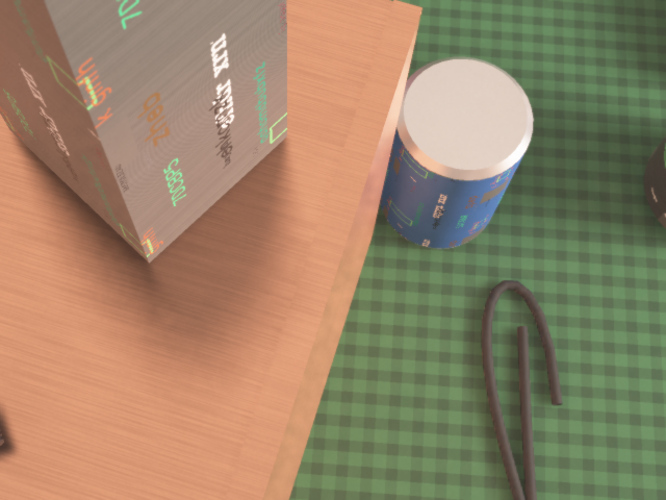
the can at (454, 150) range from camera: 50.7 centimetres.
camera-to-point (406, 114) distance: 51.4 centimetres.
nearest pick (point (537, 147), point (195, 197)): Point (195, 197).
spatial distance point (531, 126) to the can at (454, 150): 4.5 centimetres.
